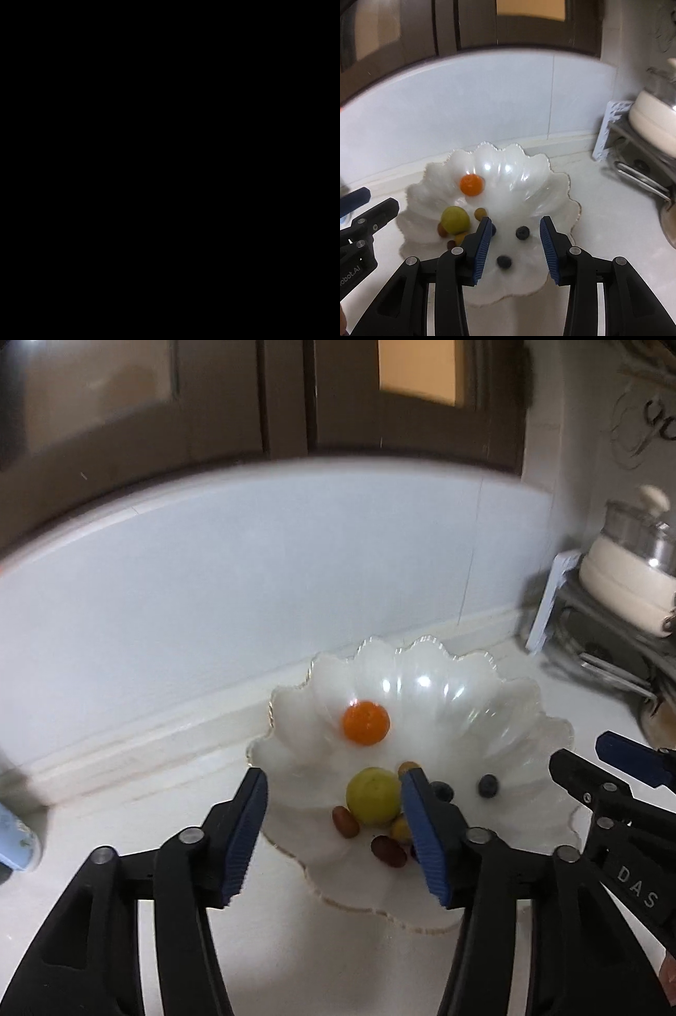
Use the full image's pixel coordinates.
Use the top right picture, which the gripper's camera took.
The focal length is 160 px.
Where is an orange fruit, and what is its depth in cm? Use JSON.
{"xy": [472, 185], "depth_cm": 29.2}
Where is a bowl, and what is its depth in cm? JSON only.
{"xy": [555, 181], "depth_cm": 26.4}
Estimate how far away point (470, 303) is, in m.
0.128
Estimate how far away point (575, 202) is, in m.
0.218
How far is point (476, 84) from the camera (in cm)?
24.1
